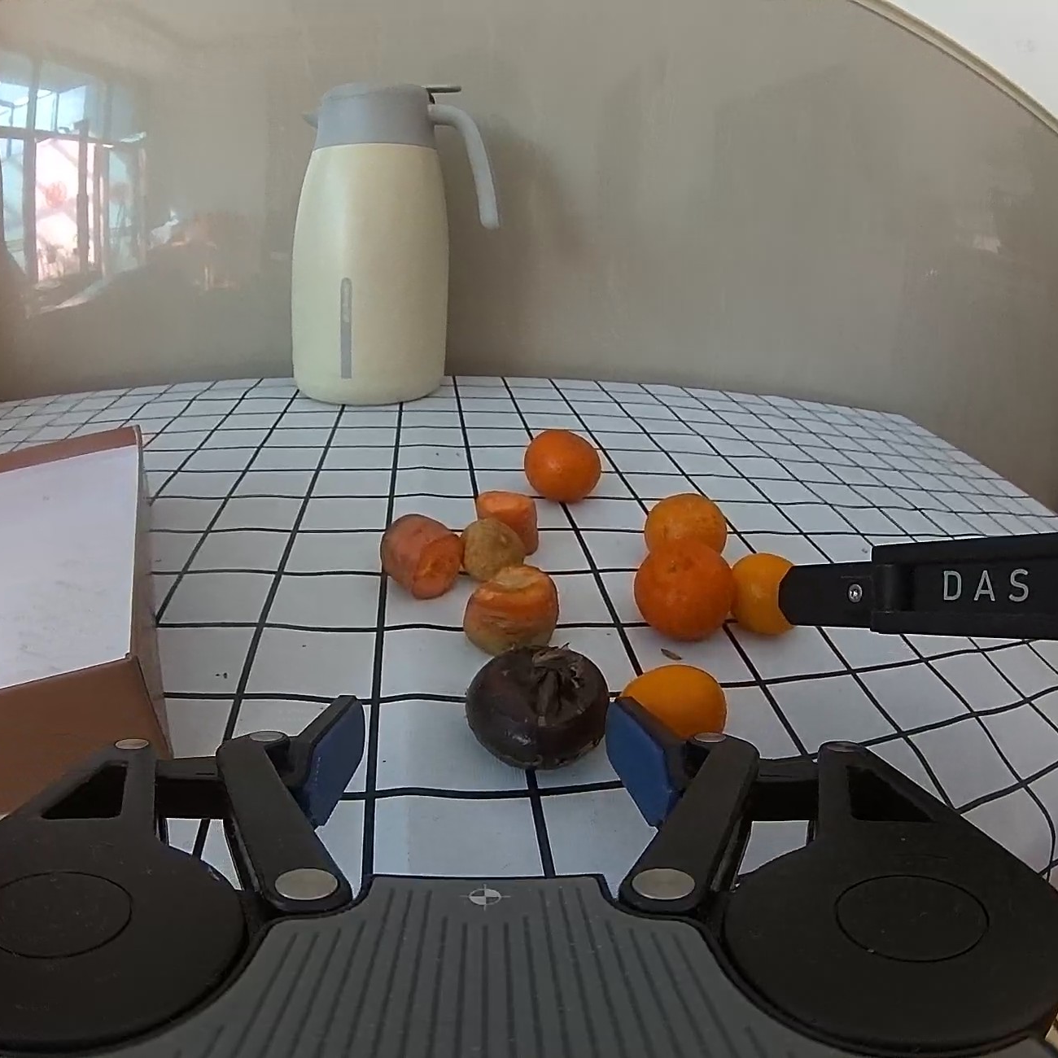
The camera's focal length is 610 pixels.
[request] Which side of the cream thermos jug, left or right in the camera view, faces away from the orange near 560,465?
[reply] Left.
[request] Suppose a toss meant for the cream thermos jug hit the orange near 560,465 instead. Did it go wide to the right or left of the target, as seen by the camera?
[reply] Right.
[request] A horizontal line sweeps down the photo from the top edge. Which of the cream thermos jug or the orange near 560,465 does it touch first?
[reply] The cream thermos jug.
